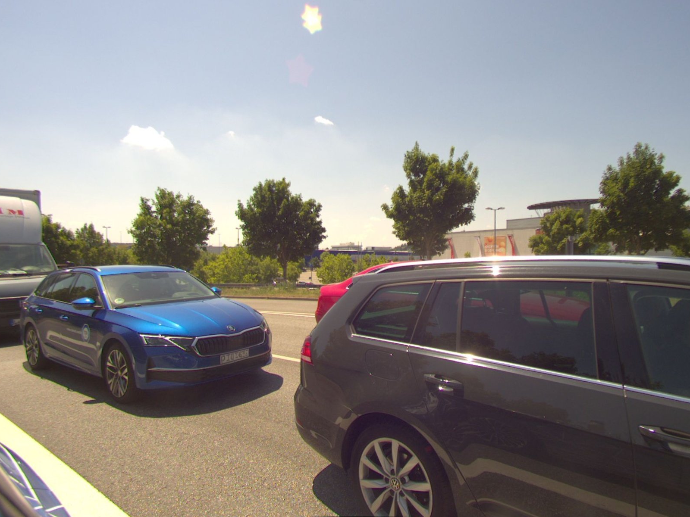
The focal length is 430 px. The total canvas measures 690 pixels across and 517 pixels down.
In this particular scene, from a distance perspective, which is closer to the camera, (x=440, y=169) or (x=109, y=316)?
(x=109, y=316)

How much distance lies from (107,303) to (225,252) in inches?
2087

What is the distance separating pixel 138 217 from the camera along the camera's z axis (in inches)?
1537

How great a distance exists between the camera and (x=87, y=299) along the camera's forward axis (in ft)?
16.5

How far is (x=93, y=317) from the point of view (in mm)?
4996

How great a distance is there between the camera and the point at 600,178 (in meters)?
25.0

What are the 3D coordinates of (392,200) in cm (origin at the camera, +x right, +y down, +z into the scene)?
(265, -316, 2389)

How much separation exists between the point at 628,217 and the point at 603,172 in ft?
10.4

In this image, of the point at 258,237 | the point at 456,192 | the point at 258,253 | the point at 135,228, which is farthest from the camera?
the point at 135,228

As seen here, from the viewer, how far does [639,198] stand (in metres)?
23.3

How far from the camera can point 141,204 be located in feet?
128

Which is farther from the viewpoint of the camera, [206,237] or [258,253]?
[206,237]

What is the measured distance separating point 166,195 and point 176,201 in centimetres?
92

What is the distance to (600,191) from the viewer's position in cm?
2459

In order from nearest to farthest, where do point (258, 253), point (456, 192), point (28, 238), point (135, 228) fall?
point (28, 238) < point (456, 192) < point (258, 253) < point (135, 228)

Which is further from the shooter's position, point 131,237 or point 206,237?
point 206,237

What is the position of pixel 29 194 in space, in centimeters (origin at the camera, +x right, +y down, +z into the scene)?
(-778, -153, 1089)

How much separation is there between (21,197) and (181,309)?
8628 mm

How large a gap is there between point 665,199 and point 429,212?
46.6 feet

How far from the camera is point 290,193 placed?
3704 centimetres

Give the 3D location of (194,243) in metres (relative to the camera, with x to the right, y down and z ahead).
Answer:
(-13.20, -1.30, 38.20)

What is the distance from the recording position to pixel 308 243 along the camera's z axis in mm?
34644

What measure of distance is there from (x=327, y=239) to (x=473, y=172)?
14.6 meters
